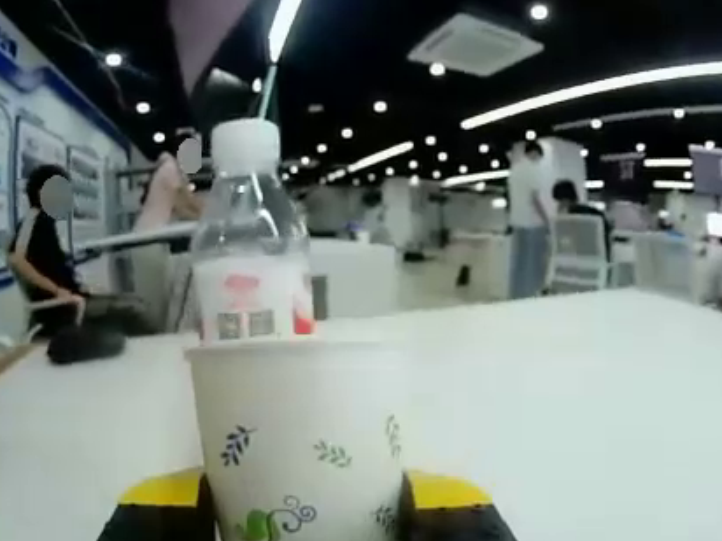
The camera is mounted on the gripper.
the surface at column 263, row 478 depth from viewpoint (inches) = 2.8
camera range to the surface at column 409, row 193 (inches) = 202.5
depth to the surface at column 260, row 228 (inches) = 6.0
